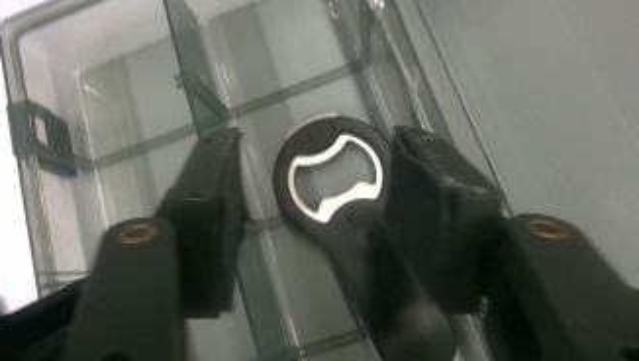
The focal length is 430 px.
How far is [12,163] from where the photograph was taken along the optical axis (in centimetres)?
18.4

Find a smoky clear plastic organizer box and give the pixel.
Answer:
[85, 75]

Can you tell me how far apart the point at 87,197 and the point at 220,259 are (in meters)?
0.128

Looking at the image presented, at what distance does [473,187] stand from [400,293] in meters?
0.077

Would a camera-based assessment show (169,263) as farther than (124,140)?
No

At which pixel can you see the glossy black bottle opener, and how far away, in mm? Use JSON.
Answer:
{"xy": [342, 222], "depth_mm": 153}

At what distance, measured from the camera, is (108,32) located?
0.191 m

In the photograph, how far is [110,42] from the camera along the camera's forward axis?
0.189m

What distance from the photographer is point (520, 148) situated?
0.527 ft

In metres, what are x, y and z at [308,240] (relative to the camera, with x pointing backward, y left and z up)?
(-0.162, 0.004, -0.023)

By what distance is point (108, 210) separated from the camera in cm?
17.4

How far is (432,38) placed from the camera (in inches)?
6.78

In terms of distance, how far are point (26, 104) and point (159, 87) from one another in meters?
0.052

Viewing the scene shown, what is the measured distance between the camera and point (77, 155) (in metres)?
0.179

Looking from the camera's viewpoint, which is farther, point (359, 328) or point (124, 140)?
point (124, 140)

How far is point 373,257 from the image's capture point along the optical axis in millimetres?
149

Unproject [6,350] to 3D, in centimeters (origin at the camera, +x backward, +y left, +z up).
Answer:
(-5.9, 4.6, -2.5)

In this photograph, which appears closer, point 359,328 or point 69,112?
point 359,328
